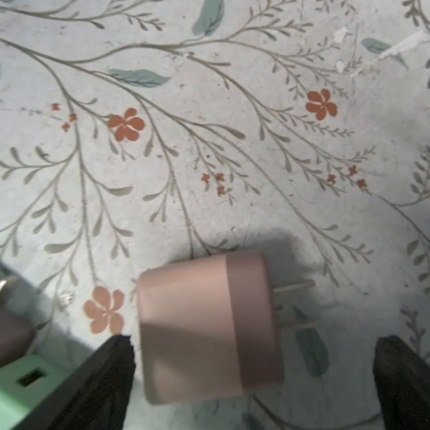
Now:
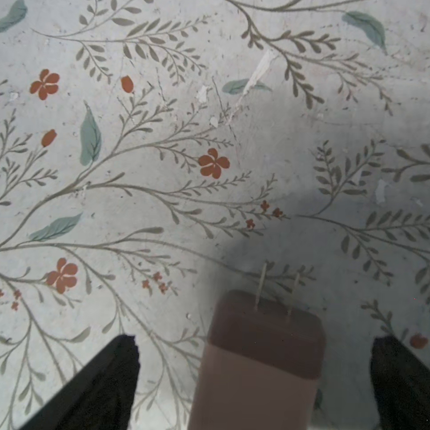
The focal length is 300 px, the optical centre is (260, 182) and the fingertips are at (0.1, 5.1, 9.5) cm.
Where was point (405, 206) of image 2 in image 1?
out of view
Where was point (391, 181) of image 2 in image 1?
out of view
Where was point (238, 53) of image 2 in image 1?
[392, 16]
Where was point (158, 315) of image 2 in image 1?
[204, 213]
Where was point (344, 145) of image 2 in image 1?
out of view
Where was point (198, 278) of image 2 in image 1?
[259, 201]
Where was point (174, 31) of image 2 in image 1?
out of view
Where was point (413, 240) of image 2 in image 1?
out of view
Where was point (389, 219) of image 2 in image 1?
out of view
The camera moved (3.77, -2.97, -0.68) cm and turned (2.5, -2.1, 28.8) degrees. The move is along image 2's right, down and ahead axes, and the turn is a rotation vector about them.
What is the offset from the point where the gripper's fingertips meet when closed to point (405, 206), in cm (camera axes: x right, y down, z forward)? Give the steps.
In image 1: out of view, so can't triangulate
Depth ≈ 13.0 cm
Right of the camera = (x - centre x) * depth / focal length = (405 - 260) * 13.0 / 300 = 6.3 cm
Down from the camera = (y - centre y) * depth / focal length = (206 - 182) * 13.0 / 300 = 1.0 cm
From the fingertips = (right, down, depth) - fingertips = (6.3, 1.0, 13.0) - (0.1, 5.1, 9.5) = (6.2, -4.1, 3.5) cm
Between the fingers? no
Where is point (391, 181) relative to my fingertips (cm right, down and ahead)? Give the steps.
In image 1: out of view, so can't triangulate
Depth ≈ 13.3 cm
Right of the camera = (x - centre x) * depth / focal length = (391 - 260) * 13.3 / 300 = 5.8 cm
Down from the camera = (y - centre y) * depth / focal length = (181 - 182) * 13.3 / 300 = 0.0 cm
From the fingertips = (right, down, depth) - fingertips = (5.8, 0.0, 13.3) - (0.1, 5.1, 9.5) = (5.7, -5.1, 3.8) cm
Between the fingers? no
